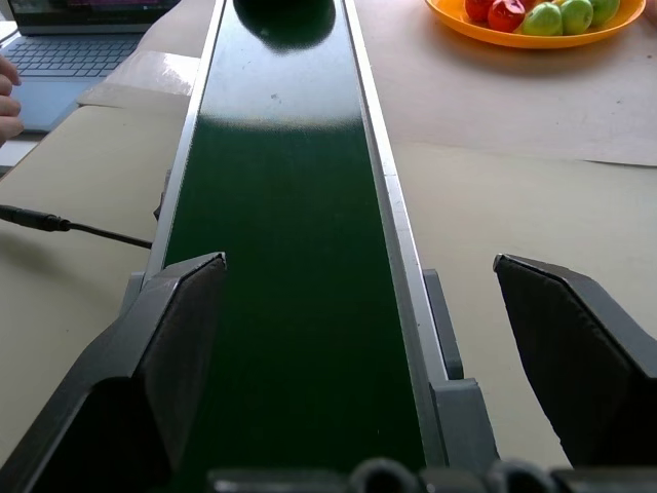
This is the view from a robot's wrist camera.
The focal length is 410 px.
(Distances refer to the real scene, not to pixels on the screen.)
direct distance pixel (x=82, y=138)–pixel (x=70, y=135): 1.5 cm.
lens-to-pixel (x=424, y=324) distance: 12.5 cm.
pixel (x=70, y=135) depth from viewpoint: 31.6 cm.
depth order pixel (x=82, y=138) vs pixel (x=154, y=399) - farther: Pixel (x=82, y=138).
